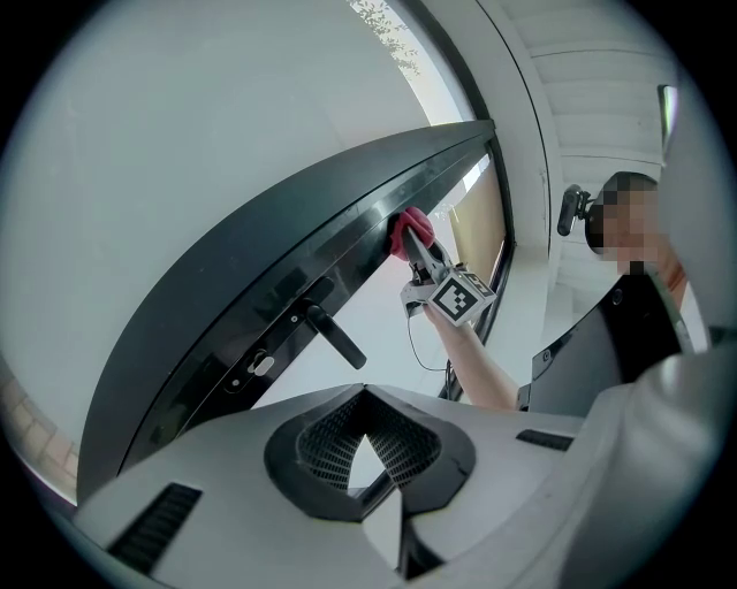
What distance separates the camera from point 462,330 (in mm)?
291

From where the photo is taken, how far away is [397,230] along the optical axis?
0.32 meters

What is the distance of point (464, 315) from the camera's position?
0.26 metres

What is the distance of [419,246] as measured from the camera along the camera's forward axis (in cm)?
30.0

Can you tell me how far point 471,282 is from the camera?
0.25 metres
